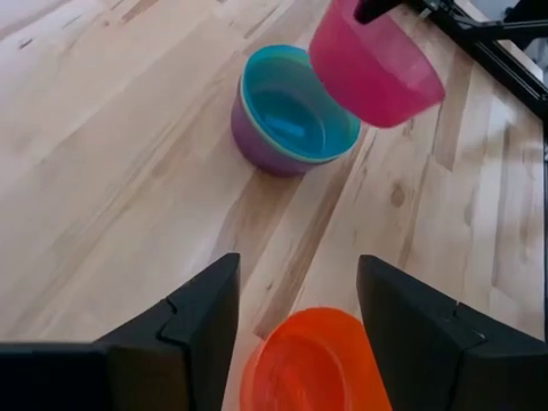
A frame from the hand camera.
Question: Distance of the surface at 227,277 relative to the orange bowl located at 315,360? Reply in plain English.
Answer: Best guess: 24.6 centimetres.

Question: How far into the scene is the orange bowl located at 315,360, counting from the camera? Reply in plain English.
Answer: 30.3 centimetres or so.

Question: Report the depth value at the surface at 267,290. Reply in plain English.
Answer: That's 30.9 centimetres.

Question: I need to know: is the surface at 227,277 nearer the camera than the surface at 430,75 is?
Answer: Yes.

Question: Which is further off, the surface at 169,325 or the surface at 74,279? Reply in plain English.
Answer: It would be the surface at 74,279.

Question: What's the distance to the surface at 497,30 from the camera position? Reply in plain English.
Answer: Approximately 62.3 centimetres.

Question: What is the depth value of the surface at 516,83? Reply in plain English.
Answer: The depth is 66.9 centimetres.

